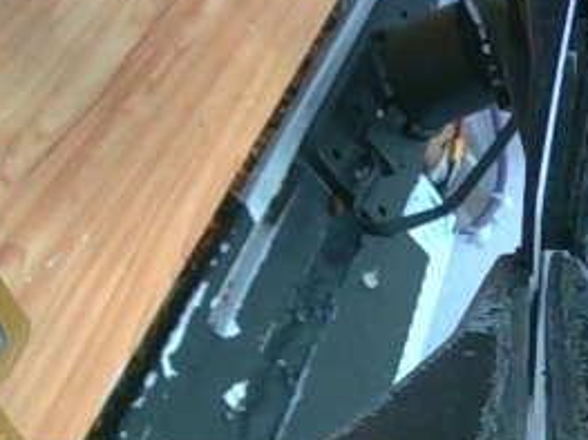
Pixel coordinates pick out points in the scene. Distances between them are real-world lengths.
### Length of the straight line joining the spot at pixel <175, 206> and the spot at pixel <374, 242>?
The vector from the spot at pixel <175, 206> to the spot at pixel <374, 242> has a length of 12.4 cm.

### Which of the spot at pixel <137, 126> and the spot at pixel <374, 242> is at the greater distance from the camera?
Of the spot at pixel <137, 126> and the spot at pixel <374, 242>, the one farther from the camera is the spot at pixel <374, 242>.

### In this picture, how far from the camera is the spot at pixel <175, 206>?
Along the camera's viewing axis, the spot at pixel <175, 206> is 41.6 cm out.

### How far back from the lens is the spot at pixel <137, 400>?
The scene depth at the spot at pixel <137, 400> is 37.6 cm.

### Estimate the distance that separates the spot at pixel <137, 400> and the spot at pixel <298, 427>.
Straight-line distance, the spot at pixel <137, 400> to the spot at pixel <298, 427>: 7.9 cm.

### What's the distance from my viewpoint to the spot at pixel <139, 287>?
Judging by eye, the spot at pixel <139, 287> is 39.0 cm from the camera.

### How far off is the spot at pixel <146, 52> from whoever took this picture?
Measured from the camera, the spot at pixel <146, 52> is 42.8 cm away.

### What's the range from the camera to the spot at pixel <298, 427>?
The spot at pixel <298, 427> appears at a camera distance of 42.6 cm.

